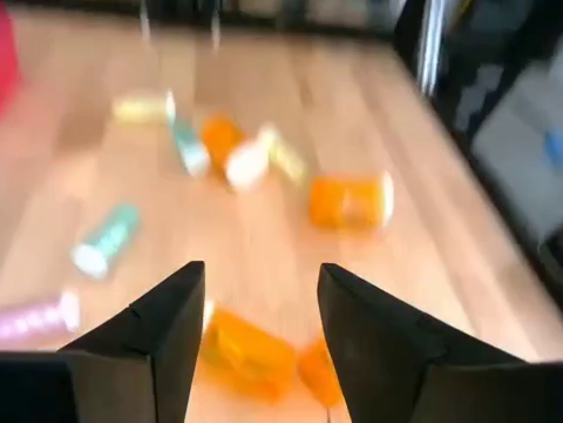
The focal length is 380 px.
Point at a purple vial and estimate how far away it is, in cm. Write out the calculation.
Location: (35, 321)
Edges: (25, 304), (31, 338)
Apparent size = √((31 − 25)² + (338 − 304)²) = 35 px
True size ≈ 2.5 cm
Depth = focal length × true size ÷ apparent size = 380 × 2.5 ÷ 35 = 27.1 cm
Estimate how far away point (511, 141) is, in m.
0.491
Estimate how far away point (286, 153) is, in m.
0.399
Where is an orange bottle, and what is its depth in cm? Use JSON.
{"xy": [246, 357], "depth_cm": 24.1}
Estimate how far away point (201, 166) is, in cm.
37.8
